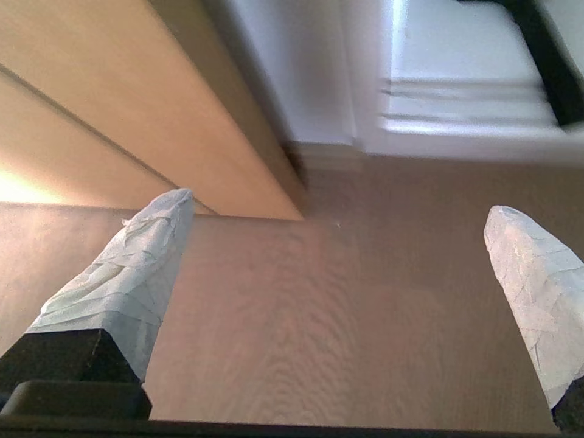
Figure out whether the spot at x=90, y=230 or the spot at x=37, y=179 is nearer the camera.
The spot at x=37, y=179.
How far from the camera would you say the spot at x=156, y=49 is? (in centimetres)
About 25.0 centimeters.
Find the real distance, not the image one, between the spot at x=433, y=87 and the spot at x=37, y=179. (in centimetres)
About 63.7 centimeters.
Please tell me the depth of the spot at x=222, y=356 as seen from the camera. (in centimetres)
About 66.3 centimeters.
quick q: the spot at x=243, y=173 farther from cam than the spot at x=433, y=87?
No.
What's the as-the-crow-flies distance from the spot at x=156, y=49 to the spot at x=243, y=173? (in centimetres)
About 21.0 centimeters.
